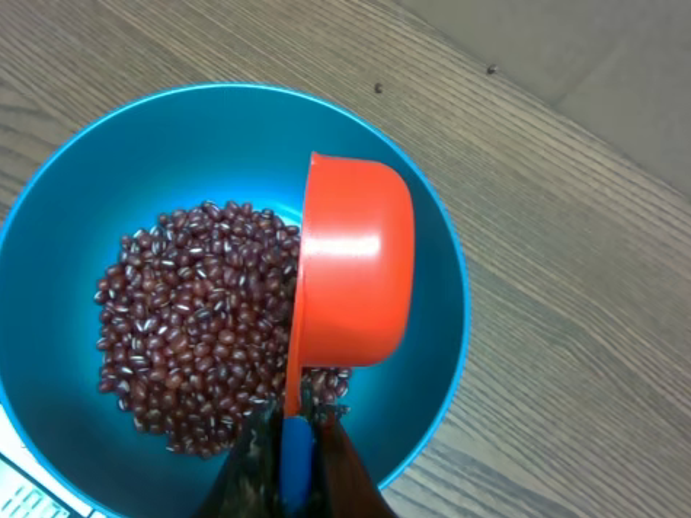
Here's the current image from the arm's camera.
Euclidean distance to the blue bowl @ (216,140) from fingertips ... 0.154 metres
